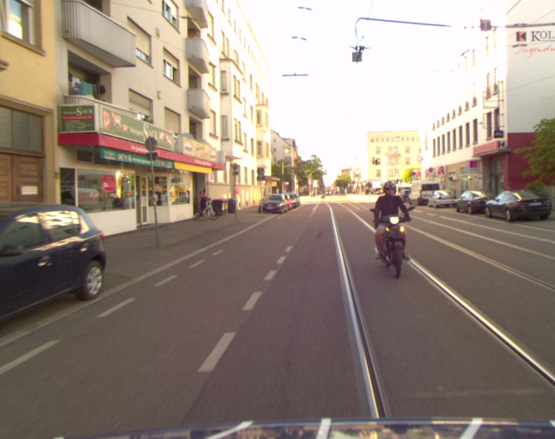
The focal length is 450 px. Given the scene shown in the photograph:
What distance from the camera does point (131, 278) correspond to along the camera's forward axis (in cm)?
977

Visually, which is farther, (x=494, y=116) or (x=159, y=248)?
(x=494, y=116)

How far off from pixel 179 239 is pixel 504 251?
1075cm

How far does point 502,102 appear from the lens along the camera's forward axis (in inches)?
1180

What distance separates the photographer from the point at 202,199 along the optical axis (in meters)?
25.8

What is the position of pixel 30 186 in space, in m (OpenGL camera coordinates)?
(-6.20, 0.89, -12.23)

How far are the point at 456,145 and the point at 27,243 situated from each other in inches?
1644

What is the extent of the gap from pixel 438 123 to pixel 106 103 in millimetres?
41300

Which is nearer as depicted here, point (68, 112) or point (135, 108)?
point (68, 112)

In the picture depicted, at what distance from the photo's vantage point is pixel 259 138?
155 feet

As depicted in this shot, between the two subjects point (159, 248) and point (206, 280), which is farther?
point (159, 248)

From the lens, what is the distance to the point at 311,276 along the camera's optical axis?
29.2 ft

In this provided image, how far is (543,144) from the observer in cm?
2411

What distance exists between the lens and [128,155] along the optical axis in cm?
1478

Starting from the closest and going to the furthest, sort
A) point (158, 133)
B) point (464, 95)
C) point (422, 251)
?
point (422, 251), point (158, 133), point (464, 95)

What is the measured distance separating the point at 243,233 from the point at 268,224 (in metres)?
4.54

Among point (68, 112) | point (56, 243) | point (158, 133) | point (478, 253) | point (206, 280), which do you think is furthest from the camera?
point (158, 133)

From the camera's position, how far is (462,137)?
40419 millimetres

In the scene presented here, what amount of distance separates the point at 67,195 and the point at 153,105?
741cm

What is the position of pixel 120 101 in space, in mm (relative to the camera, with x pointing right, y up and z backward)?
(-5520, 4298, -16675)

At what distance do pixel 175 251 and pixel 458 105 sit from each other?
3583 cm

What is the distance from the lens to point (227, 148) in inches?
1257

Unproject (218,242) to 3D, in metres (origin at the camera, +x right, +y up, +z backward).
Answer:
(-1.93, -0.76, -16.23)
